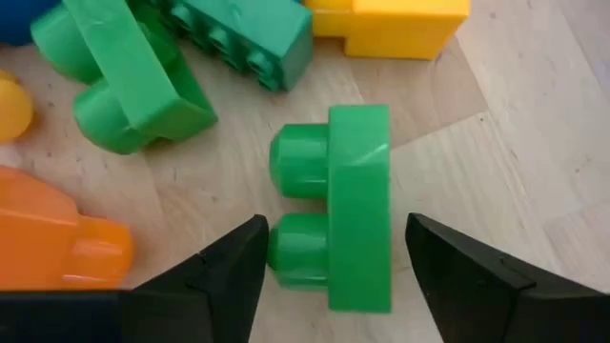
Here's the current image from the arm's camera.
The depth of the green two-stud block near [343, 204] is 8.9 cm.
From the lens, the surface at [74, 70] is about 10.8 cm away.
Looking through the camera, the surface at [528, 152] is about 12.6 cm away.
